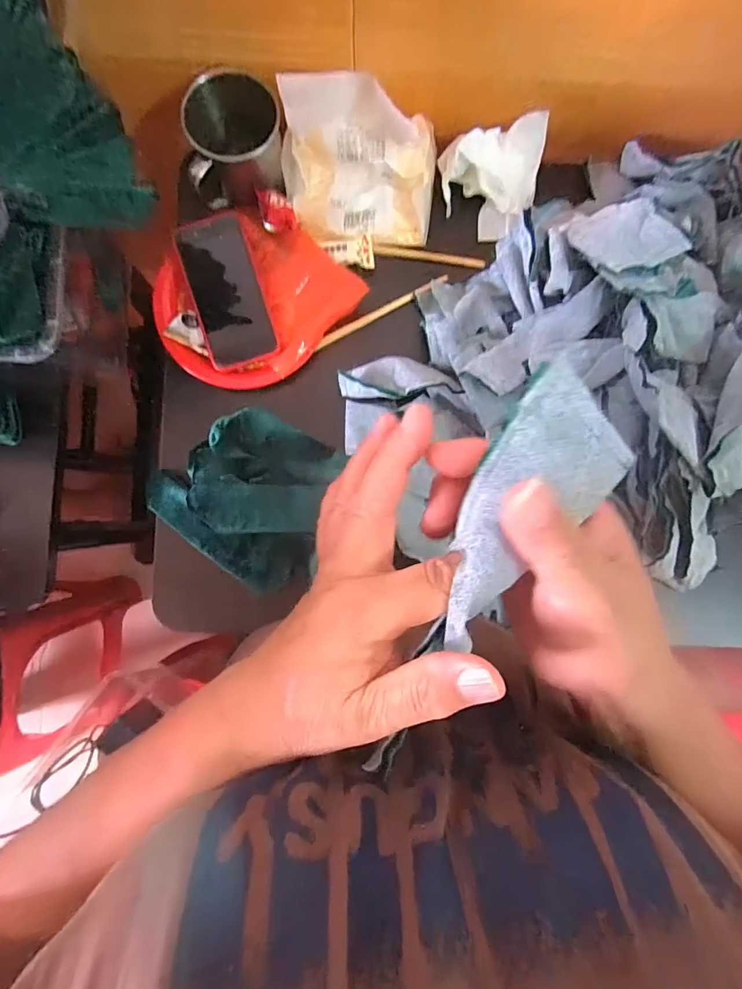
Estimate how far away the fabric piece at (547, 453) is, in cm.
17.6
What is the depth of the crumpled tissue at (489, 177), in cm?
46.2
